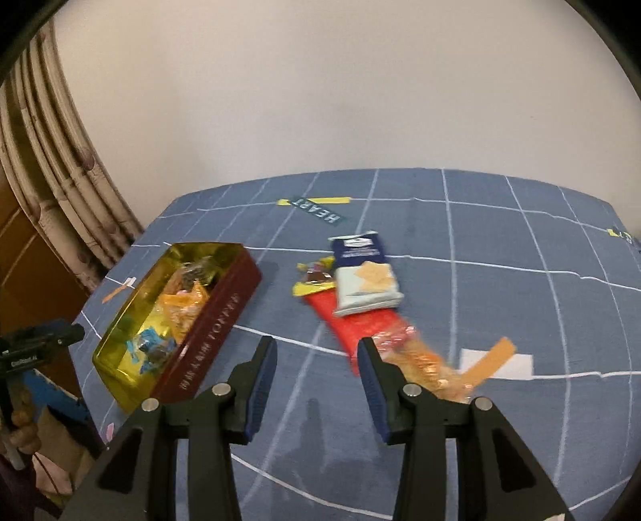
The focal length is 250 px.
[INFO] required jaw opening for the navy-and-white cracker packet (millimetres): 56
[INFO] sensor-to-navy-and-white cracker packet distance (millimetres): 225
